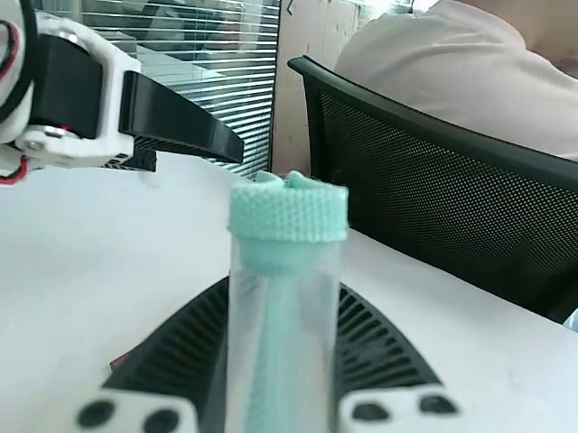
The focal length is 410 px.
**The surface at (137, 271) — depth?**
333 millimeters

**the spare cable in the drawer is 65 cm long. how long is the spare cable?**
the spare cable is 65 cm long.

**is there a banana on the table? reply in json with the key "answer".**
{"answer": "no"}

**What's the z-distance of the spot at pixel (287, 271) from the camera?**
87 millimeters

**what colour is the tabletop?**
white

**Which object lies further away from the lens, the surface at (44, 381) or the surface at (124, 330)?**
The surface at (124, 330)

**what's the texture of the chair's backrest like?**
it's a mesh with lots of tiny holes.

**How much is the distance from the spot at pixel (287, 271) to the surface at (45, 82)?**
127 millimeters

